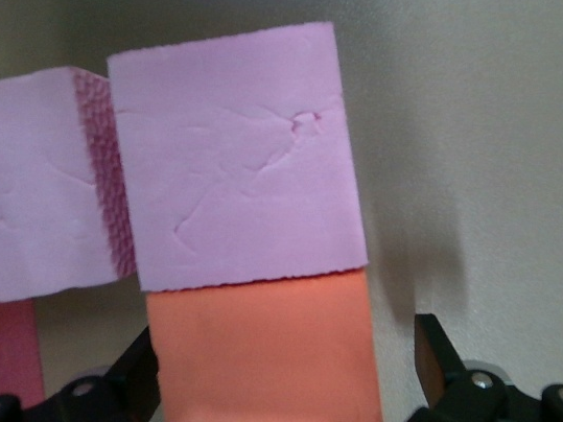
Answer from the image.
Operator: Tell me how wide the pink block seen at (231,123) is.
Robot: 5.8 cm
Operator: Estimate the distance between the camera and the pink block seen at (231,123).
Robot: 10.2 cm
Operator: Checking: how far is the orange block seen at (273,351) from the pink block seen at (231,123)?
Robot: 5.8 cm
